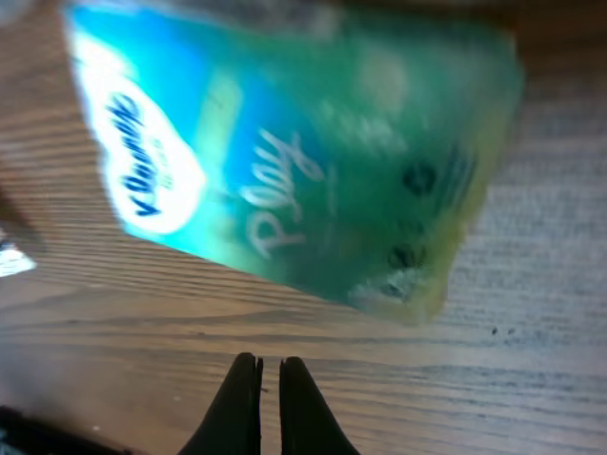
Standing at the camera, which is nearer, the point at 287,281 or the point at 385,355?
the point at 287,281

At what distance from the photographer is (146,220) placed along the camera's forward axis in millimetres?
91

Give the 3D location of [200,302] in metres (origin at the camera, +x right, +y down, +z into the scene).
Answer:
(-0.039, 0.028, 0.153)

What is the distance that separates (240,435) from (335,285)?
3.2 centimetres

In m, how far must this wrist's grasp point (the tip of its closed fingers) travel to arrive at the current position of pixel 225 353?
0.082

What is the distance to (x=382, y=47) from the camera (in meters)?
0.054

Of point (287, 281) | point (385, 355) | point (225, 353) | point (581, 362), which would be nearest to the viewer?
point (287, 281)

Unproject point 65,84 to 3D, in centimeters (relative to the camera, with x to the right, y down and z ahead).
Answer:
(-6.7, -4.0, 11.1)

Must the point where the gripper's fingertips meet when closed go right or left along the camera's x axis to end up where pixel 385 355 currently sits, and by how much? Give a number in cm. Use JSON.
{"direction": "right", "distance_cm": 3.1}

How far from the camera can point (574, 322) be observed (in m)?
0.100

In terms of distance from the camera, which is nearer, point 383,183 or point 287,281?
point 383,183

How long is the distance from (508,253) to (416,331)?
3.8 cm

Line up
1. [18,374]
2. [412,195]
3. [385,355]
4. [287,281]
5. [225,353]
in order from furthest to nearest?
[18,374] → [225,353] → [385,355] → [287,281] → [412,195]

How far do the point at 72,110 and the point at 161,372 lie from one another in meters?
0.141

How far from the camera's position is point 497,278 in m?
0.100

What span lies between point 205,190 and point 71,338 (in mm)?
196

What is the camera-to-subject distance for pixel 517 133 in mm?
79

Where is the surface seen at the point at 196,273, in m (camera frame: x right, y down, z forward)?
(-0.038, 0.016, 0.143)

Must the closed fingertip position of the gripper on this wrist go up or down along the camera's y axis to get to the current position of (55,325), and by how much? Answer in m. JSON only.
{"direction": "down", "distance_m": 0.020}

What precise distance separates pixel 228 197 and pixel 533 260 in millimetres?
69

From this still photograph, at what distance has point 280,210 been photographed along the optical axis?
74 mm

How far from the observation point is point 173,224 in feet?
0.290

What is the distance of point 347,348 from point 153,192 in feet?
0.276

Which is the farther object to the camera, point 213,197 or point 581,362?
point 581,362

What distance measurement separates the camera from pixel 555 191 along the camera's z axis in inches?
3.26

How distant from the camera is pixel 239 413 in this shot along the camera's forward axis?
6.6 cm

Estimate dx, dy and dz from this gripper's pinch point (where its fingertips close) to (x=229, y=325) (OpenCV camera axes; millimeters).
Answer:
(-23, 3, 61)
